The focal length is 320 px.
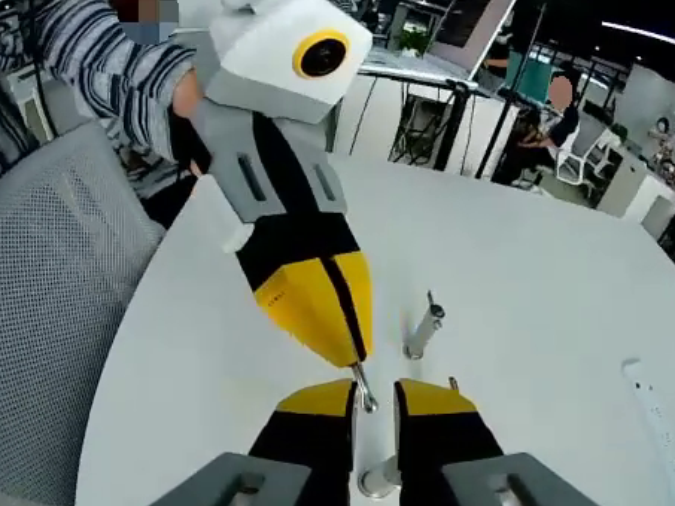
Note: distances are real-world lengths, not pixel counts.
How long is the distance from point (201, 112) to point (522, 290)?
1.289 feet

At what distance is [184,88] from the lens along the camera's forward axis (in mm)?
137

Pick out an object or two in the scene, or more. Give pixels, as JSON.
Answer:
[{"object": "upright metal pin", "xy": [380, 479]}]

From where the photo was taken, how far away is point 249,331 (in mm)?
264

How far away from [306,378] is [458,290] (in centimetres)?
19.9

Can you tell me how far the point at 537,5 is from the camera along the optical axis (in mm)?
1084

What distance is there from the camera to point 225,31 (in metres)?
0.11

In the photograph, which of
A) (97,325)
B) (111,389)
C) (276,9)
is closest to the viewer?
(276,9)

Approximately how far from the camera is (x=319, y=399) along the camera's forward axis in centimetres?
9.8

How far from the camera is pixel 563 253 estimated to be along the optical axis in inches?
17.19

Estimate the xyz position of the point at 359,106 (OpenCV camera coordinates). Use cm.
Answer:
(13.6, -96.1, 190.7)

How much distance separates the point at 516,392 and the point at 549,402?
1.65 inches

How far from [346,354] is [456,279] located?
0.882ft

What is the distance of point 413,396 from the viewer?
9.6cm

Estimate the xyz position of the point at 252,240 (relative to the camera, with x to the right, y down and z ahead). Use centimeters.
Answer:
(-3.3, -0.5, 12.1)

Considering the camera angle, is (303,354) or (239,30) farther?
(303,354)

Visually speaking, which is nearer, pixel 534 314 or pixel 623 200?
pixel 534 314

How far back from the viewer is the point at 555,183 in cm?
262.2
